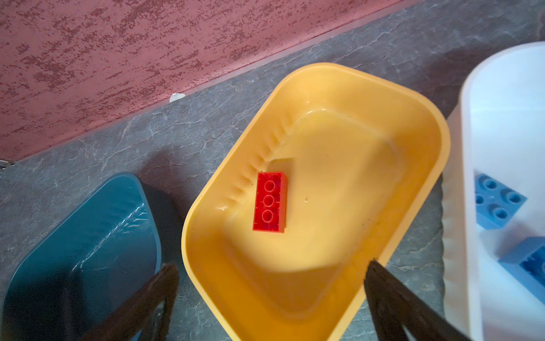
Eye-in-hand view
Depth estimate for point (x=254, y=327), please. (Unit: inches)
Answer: 6.6 inches.
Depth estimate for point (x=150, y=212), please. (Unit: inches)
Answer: 8.5 inches.
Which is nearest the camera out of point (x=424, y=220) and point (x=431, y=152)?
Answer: Point (x=431, y=152).
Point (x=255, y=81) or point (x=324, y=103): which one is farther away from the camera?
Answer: Point (x=255, y=81).
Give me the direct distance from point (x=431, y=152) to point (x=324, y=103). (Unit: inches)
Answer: 4.9 inches.
